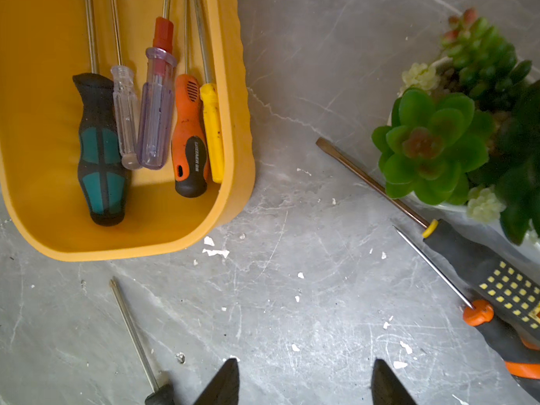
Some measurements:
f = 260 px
From the camera's view, a person staring at the black-and-teal screwdriver @ column 102, row 174 hears 'look at the yellow screwdriver @ column 208, row 91'. Which way do they turn, left or right?
right

Which way, left or right in the camera view, would the black-and-teal screwdriver @ column 102, row 174 need to slide to close the horizontal gap with the orange-and-black screwdriver @ column 535, row 370?
right

In a copy of this image mirrored top-to-bottom, is the orange-and-black screwdriver @ column 535, row 370 to the right or left of the yellow screwdriver @ column 208, row 91?
right

Measuring distance in pixels from the image's bottom edge, which of the orange-and-black screwdriver @ column 535, row 370 or the yellow screwdriver @ column 208, row 91 is closer?
the orange-and-black screwdriver

